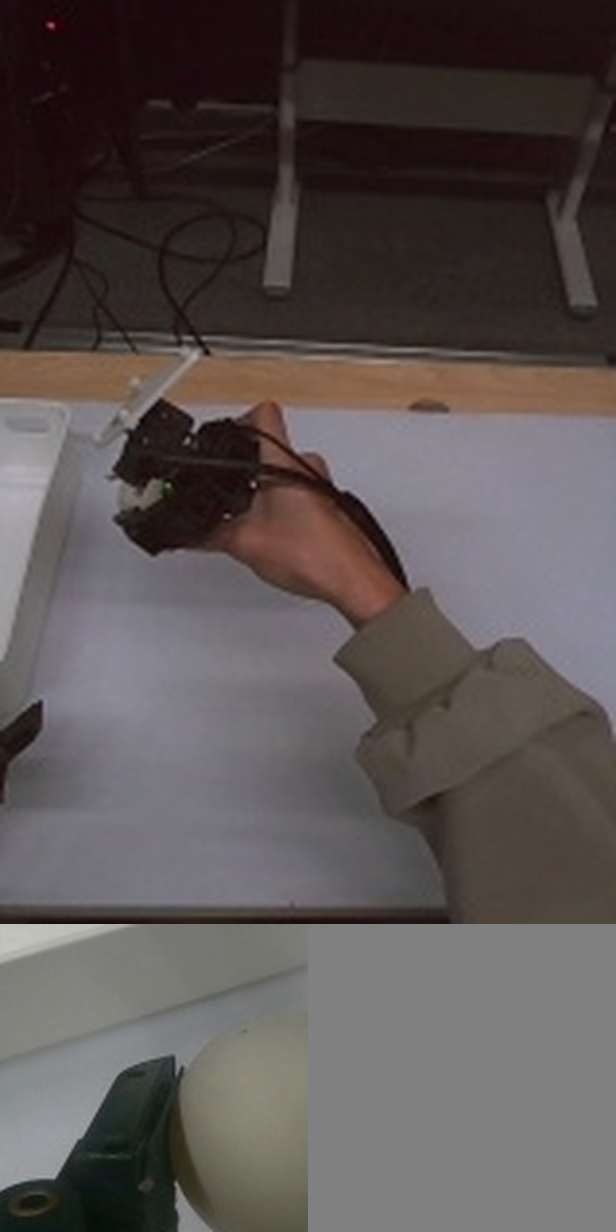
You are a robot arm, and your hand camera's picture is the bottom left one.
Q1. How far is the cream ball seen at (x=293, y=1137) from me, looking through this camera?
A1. 0.082m

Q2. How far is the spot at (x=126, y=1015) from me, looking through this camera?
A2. 0.286m

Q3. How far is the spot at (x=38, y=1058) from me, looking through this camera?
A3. 0.295m

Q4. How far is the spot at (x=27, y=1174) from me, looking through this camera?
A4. 0.276m

